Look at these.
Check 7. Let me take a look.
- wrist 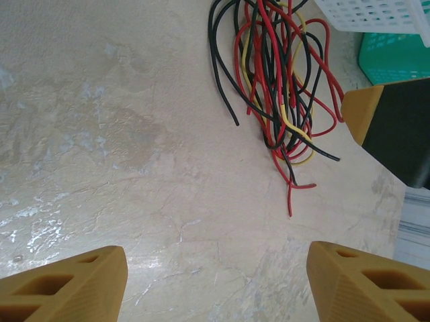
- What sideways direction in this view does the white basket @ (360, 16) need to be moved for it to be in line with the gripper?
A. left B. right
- A.
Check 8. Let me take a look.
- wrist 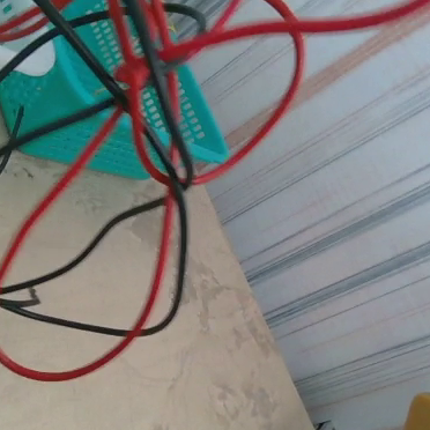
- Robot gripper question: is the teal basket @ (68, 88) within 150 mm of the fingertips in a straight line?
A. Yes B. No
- B.
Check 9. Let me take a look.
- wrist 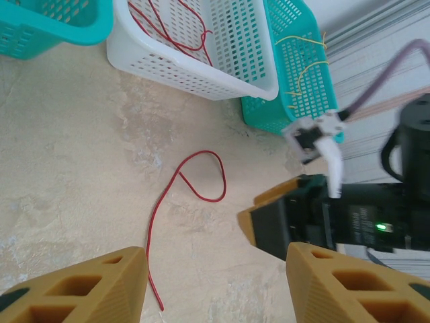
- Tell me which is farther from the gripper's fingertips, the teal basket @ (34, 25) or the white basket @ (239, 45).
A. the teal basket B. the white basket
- B.
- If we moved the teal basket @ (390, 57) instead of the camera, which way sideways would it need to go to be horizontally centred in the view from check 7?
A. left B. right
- A.
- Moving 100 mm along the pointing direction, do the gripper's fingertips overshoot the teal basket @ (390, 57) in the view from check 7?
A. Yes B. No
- B.
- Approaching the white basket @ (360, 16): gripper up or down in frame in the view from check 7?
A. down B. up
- B.
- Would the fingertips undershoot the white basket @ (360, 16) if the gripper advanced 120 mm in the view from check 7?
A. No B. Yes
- B.
